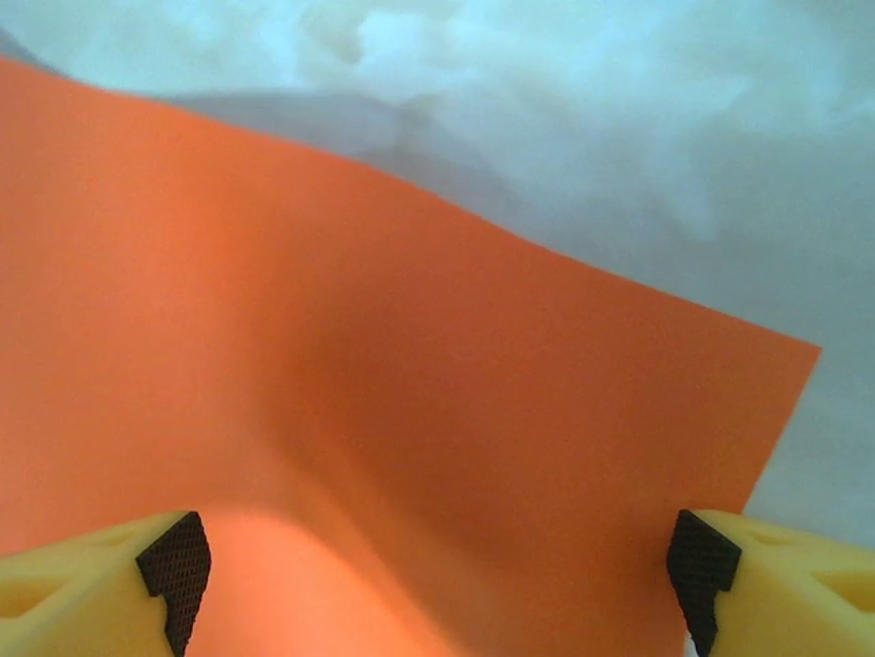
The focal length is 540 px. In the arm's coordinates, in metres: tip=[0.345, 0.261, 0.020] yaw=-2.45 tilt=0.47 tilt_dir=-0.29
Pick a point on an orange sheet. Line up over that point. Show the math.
Orange sheet: at (442, 431)
Where the gripper would land: (455, 515)
Gap right in the image ≈ -0.002 m
Gap up in the image ≈ 0.016 m
Image right, in the arm's axes = (cos(yaw), sin(yaw)) = (cos(-2.45), sin(-2.45)) = (-0.770, -0.638)
Image up, in the arm's axes = (-sin(yaw), cos(yaw)) = (0.638, -0.770)
Move = gap right · image right + gap up · image up = -0.002 · (-0.770, -0.638) + 0.016 · (0.638, -0.770) = (0.012, -0.011) m
New position = tip + move = (0.345, 0.261) + (0.012, -0.011) = (0.357, 0.250) m
Distance to move = √(0.012² + (-0.011)²) = 0.016 m
Lined up already (within 0.02 m)? 0.016 < 0.02, so yes
